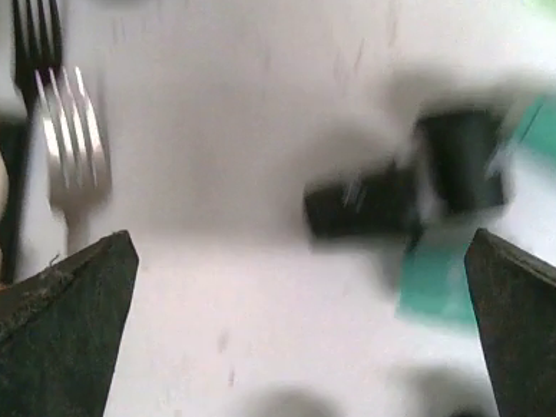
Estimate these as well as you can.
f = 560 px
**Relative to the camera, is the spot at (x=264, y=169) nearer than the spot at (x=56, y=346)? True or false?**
false

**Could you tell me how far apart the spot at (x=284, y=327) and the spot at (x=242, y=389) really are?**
0.028 m

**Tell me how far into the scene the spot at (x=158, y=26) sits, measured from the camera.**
0.249 m

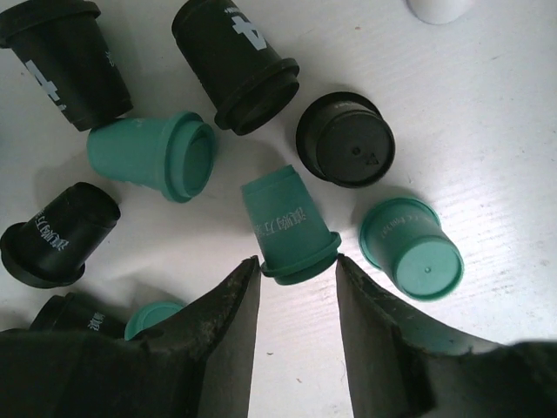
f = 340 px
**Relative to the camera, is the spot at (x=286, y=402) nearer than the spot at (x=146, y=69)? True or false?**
false

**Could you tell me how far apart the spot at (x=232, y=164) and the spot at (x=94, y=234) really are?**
0.068 m

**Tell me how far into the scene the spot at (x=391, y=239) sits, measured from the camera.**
0.129 m

